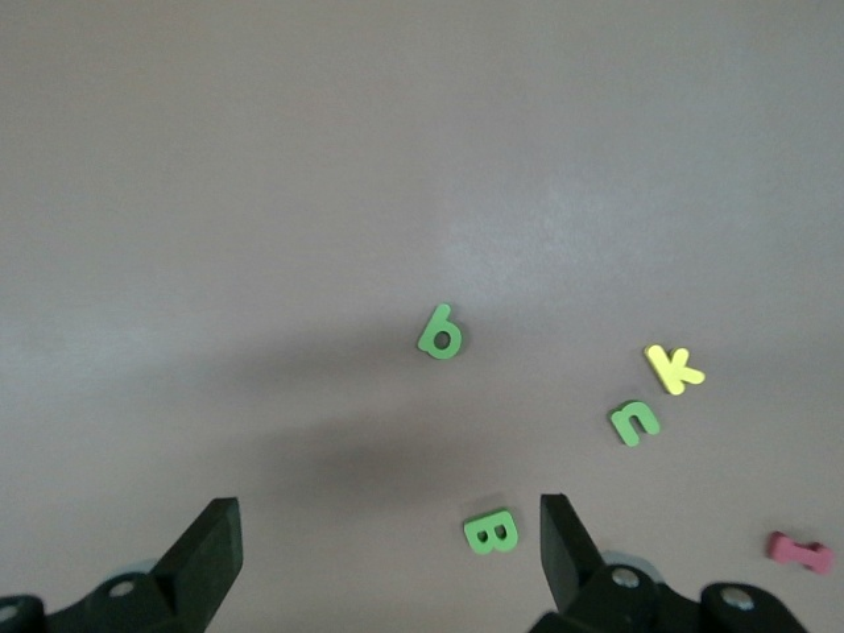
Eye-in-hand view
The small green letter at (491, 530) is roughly 3.1cm across.
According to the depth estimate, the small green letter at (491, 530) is 32.1cm from the camera.
